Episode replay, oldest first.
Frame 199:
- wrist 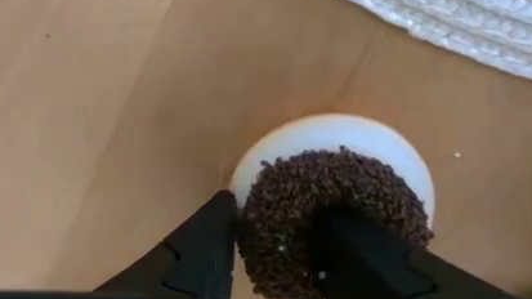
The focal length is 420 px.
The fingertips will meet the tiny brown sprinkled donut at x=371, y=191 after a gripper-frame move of 0.8 inches right, 0.6 inches up and 0.8 inches back.
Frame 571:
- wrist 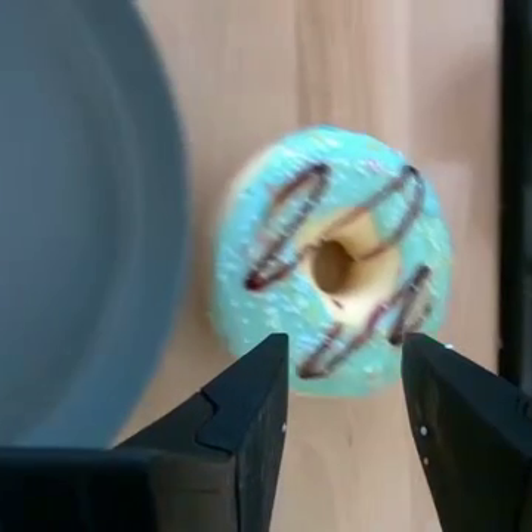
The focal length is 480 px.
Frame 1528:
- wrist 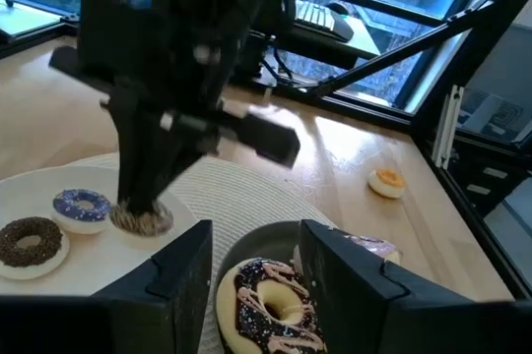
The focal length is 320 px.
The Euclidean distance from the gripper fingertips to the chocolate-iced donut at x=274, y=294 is 5.1 inches.
